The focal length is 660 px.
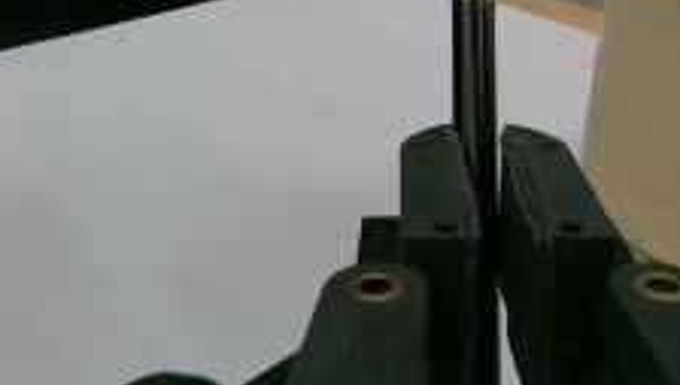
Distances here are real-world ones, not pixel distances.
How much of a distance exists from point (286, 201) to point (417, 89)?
129 millimetres

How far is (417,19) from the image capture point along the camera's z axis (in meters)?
0.490

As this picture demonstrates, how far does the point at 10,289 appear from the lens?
0.273 metres

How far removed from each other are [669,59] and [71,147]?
11.54 inches

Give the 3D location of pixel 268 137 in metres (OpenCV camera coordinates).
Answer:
(-0.037, -0.030, 0.357)

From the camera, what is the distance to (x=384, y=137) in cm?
34.9

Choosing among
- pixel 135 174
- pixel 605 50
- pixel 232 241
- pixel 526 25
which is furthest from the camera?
pixel 526 25

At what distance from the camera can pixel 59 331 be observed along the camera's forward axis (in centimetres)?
25.1

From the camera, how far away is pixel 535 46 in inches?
17.28

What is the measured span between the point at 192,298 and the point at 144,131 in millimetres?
142

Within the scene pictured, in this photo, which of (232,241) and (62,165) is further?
(62,165)

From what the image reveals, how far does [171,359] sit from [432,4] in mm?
375

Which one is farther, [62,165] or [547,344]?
[62,165]

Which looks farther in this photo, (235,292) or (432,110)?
(432,110)

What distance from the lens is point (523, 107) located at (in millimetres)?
366

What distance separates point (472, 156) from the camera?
92 mm

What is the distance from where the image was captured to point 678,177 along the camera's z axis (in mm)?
220

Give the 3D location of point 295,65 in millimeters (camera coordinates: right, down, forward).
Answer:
(-28, -84, 434)

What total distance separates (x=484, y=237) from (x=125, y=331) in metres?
0.189

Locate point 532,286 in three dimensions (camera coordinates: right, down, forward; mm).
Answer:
(22, 11, 75)

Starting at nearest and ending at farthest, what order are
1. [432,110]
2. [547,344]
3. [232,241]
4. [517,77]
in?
[547,344]
[232,241]
[432,110]
[517,77]

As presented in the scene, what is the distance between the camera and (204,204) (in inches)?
12.21

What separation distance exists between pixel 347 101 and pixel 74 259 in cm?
17.1
